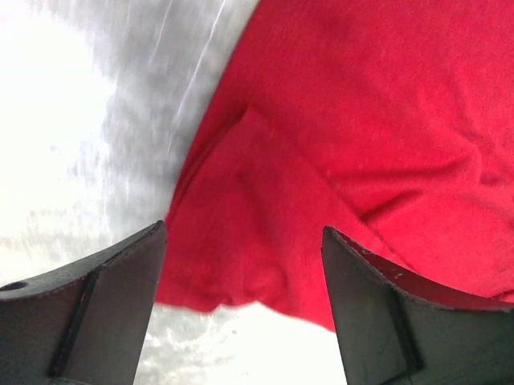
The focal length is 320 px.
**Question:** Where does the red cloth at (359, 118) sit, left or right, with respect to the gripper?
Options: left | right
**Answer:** right

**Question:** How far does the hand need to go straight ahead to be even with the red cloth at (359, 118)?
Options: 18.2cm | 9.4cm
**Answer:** 9.4cm

